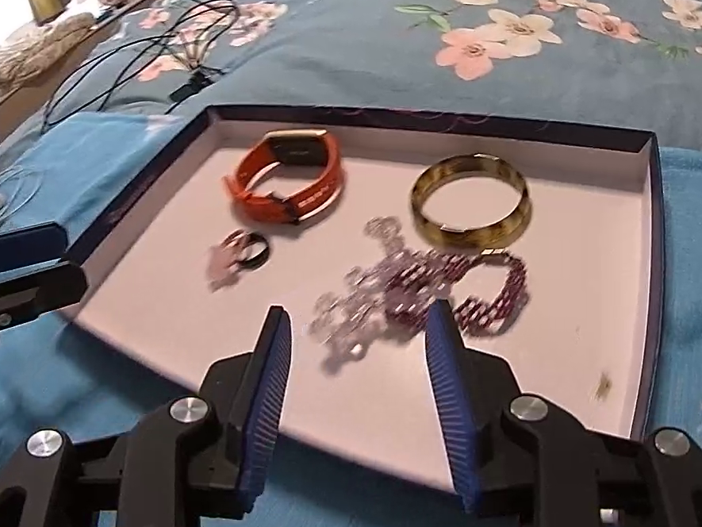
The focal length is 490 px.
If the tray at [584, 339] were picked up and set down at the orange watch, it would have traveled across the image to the left.
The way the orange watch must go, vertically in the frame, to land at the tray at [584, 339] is down.
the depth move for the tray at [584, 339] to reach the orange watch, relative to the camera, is farther
